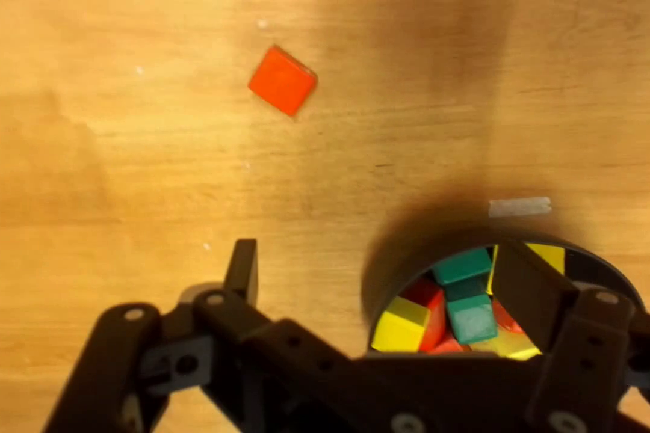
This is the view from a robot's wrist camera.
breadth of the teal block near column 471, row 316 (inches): 1.1
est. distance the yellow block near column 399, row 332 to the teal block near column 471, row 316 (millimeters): 52
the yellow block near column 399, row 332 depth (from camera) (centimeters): 27.8
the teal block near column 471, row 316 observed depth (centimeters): 29.1
